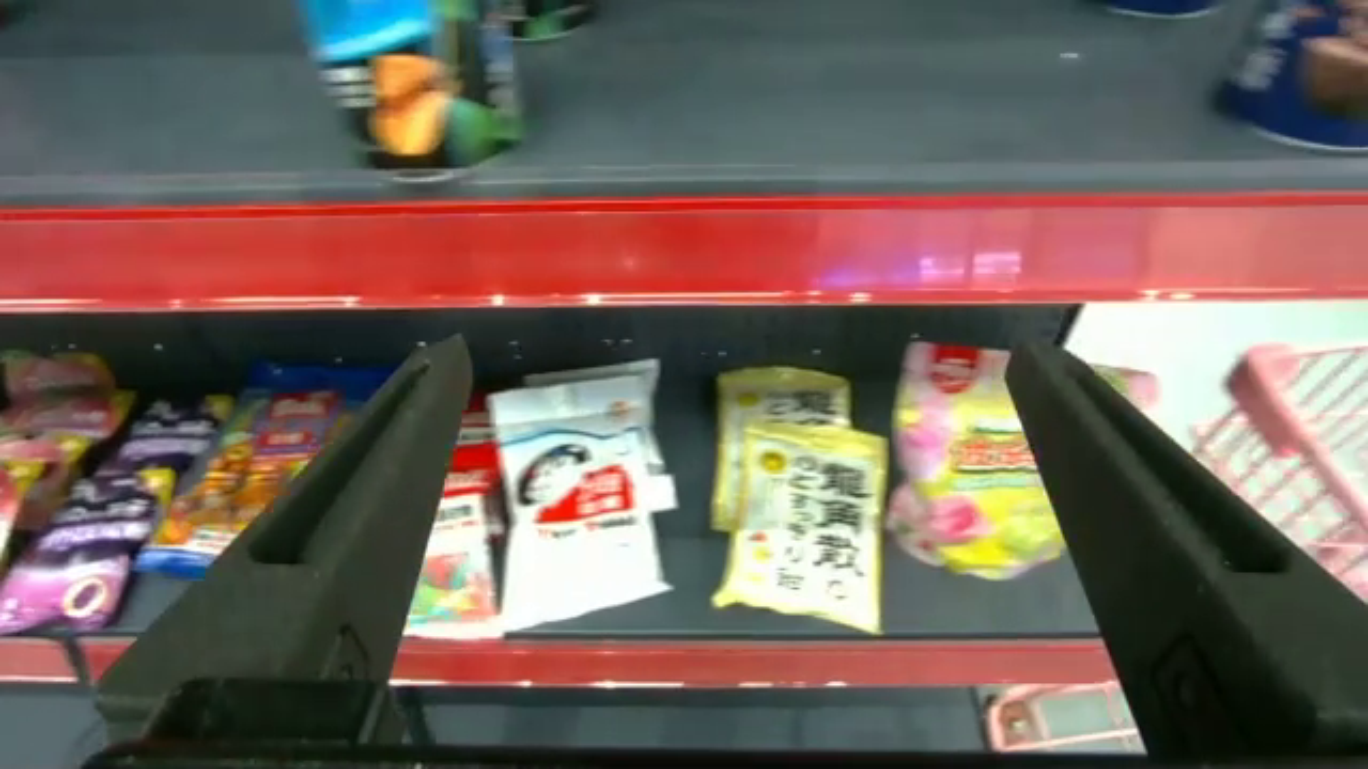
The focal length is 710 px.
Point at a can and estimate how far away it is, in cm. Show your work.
Location: (415, 54)
Edge pixels: (328, 90), (516, 90)
Size in pixels = 516 - 328 = 188 px
Actual size ~ 6.8 cm
Depth = focal length * actual size / size in pixels = 710 * 6.8 / 188 = 25.7 cm
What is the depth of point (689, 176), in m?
0.262
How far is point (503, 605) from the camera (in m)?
0.589
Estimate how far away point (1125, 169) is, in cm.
25.7
